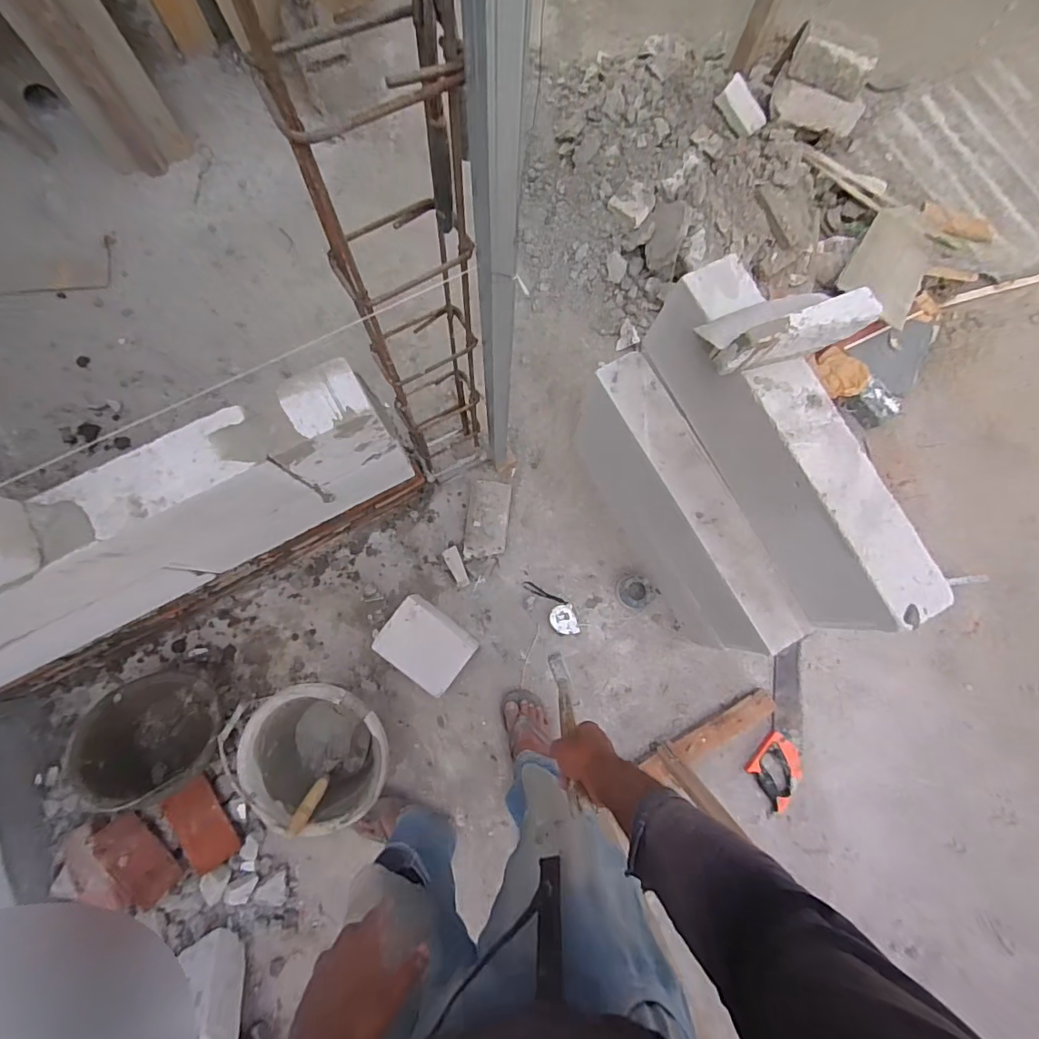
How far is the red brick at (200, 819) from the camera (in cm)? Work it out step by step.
Edge pixels: (180, 788), (221, 865)
Physical span ≈ 19.3 cm
Apparent span = √((221 - 180)² + (865 - 788)²) = 87 px
Focal length ≈ 510 px
Distance from the camera = focal length × physical span / apparent span = 510 × 19.3 / 87 = 113.1 cm
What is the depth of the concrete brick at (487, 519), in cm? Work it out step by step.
Edge pixels: (491, 479), (481, 559)
Physical span ≈ 20.3 cm
Apparent span = √((491 - 481)² + (559 - 479)²) = 81 px
Distance from the camera = focal length × physical span / apparent span = 510 × 20.3 / 81 = 127.8 cm
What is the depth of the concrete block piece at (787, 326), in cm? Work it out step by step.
Edge pixels: (708, 346), (881, 306)
Physical span ≈ 24.7 cm
Apparent span = √((881 - 708)² + (346 - 306)²) = 178 px
Distance from the camera = focal length × physical span / apparent span = 510 × 24.7 / 178 = 70.8 cm
